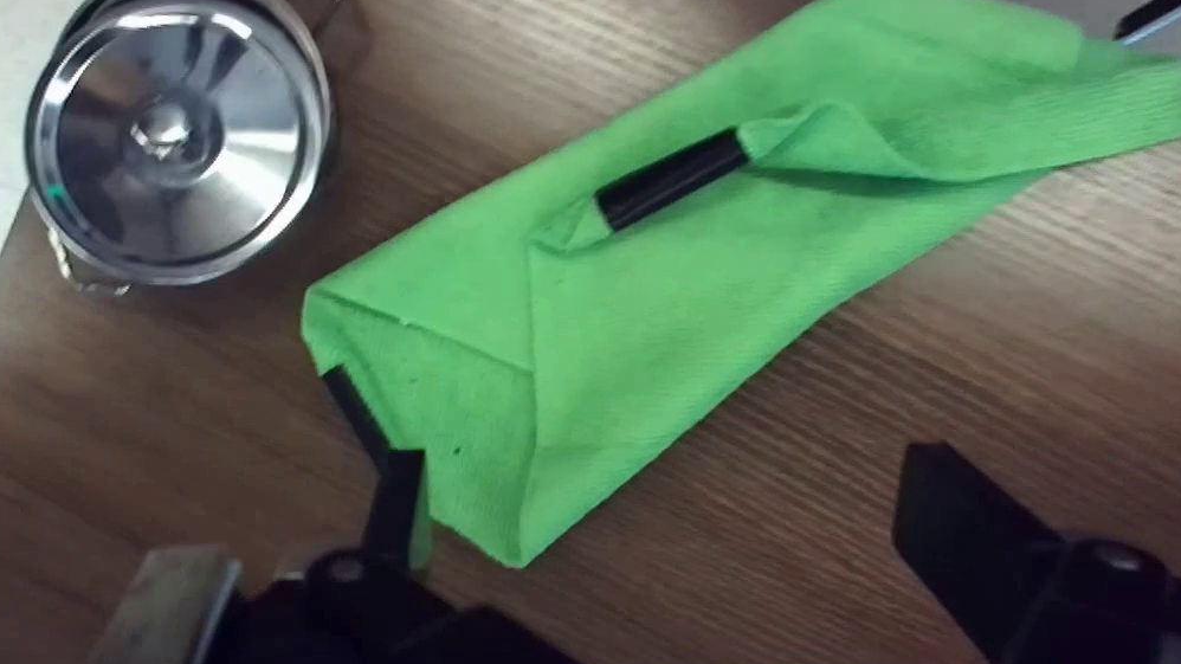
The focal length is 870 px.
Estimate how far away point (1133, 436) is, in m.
0.29
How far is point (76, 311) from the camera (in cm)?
33.3
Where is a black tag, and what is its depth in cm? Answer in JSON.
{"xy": [673, 178], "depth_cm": 27.6}
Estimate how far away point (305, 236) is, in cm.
32.0
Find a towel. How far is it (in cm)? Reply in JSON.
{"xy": [685, 300], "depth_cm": 28.5}
